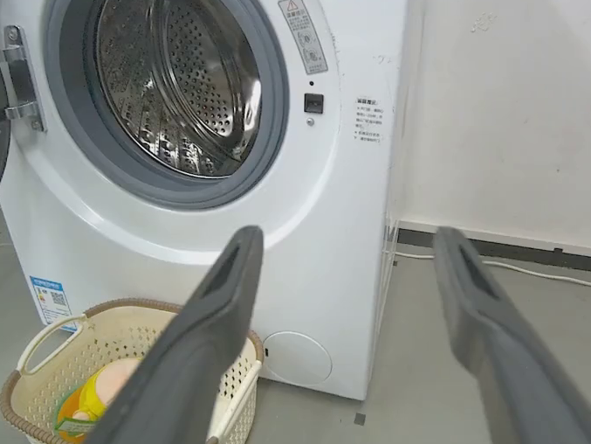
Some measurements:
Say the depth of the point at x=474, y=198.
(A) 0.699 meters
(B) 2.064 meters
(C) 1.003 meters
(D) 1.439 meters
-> C
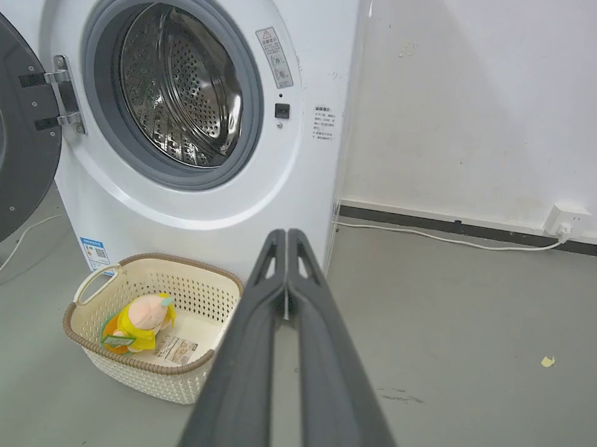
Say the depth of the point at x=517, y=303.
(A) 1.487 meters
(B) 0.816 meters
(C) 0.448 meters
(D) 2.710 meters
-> B
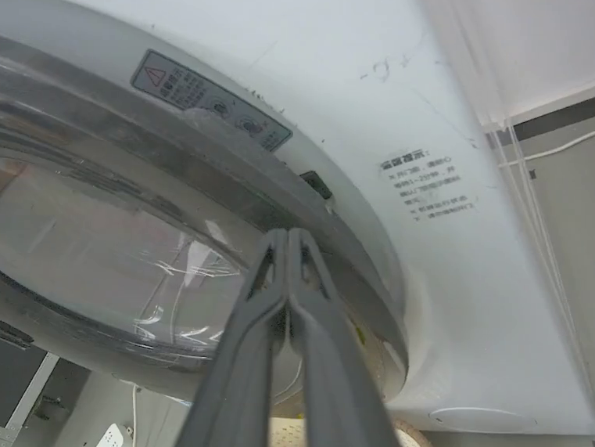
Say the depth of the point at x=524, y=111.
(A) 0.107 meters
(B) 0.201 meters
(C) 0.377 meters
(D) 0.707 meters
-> D
